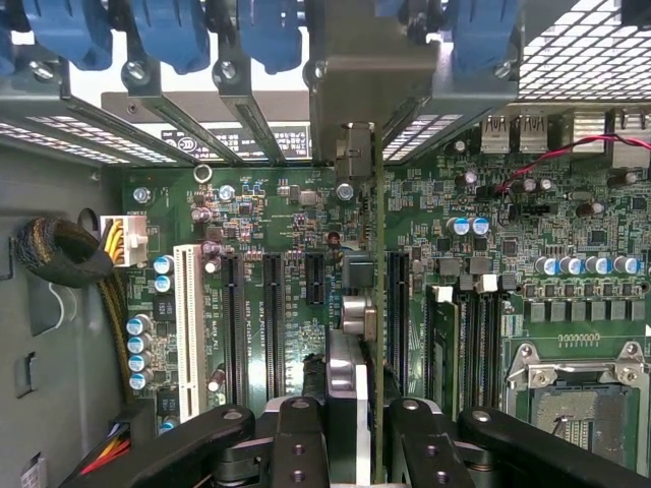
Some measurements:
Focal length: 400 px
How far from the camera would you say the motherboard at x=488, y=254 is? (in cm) Depth: 20.1 cm.
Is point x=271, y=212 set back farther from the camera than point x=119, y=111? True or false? true
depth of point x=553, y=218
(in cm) About 20.1 cm.
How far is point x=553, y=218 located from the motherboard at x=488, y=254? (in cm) Roughly 3.8 cm.
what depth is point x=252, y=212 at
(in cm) Estimated at 19.7 cm.
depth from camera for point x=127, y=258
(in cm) Roughly 17.5 cm from the viewpoint.
